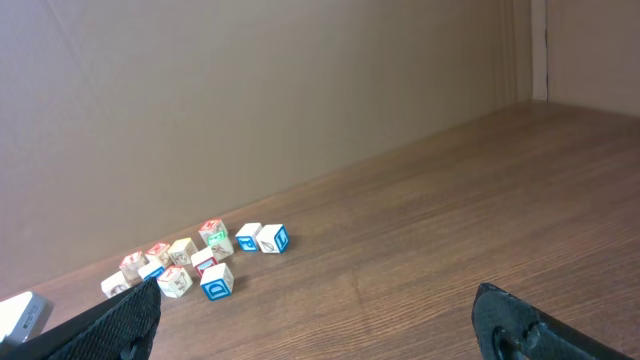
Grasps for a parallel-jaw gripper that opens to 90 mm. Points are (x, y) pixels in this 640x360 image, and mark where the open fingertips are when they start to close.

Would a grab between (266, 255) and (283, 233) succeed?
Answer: Yes

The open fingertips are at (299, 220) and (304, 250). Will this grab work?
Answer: No

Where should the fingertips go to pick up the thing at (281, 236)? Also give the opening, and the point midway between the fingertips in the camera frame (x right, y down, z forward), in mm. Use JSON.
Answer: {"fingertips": [[258, 260], [294, 229]], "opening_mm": 72, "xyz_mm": [-57, 94, 465]}

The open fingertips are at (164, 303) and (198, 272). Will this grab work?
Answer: No

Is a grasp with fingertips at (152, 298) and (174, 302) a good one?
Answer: No

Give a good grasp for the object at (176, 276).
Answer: [[163, 291], [194, 279]]

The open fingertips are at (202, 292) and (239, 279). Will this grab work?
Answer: Yes

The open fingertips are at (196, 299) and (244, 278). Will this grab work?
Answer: Yes

